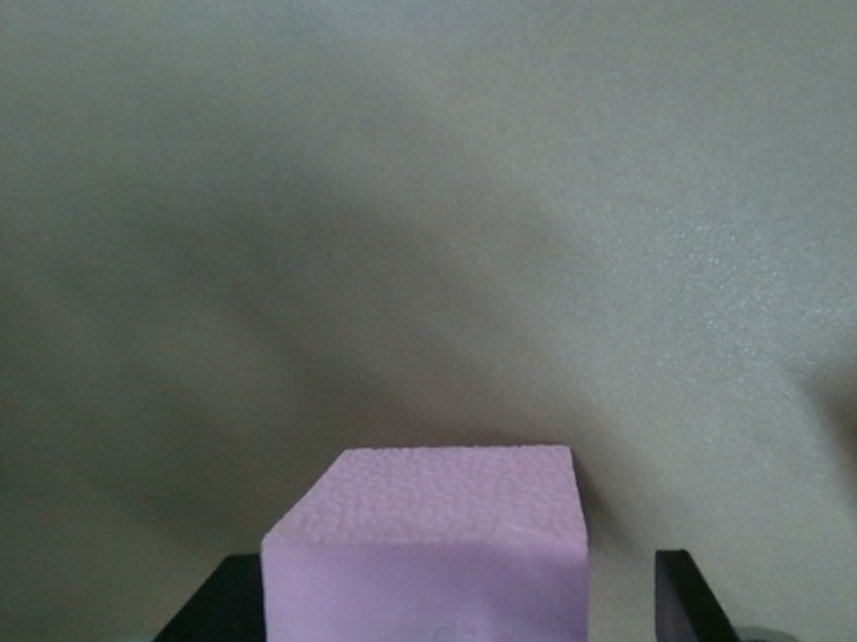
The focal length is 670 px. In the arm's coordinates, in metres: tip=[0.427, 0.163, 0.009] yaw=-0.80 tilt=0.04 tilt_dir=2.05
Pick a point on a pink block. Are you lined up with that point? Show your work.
Pink block: at (425, 574)
Going straight down, the gripper lands at: (460, 561)
Gap right in the picture ≈ -0.001 m
Gap up in the picture ≈ 0.020 m
Picture right, in the arm's axes = (cos(yaw), sin(yaw)) = (cos(-0.80), sin(-0.80)) = (0.697, -0.717)
Picture up, in the arm's axes = (-sin(yaw), cos(yaw)) = (0.717, 0.697)
Move = gap right × picture right + gap up × picture up = -0.001 × (0.697, -0.717) + 0.020 × (0.717, 0.697) = (0.014, 0.015) m
New position = tip + move = (0.427, 0.163) + (0.014, 0.015) = (0.441, 0.178) m
Length of the move = √(0.014² + 0.015²) = 0.021 m
Lined up (within 0.02 m)? 0.021 ≥ 0.02, so no
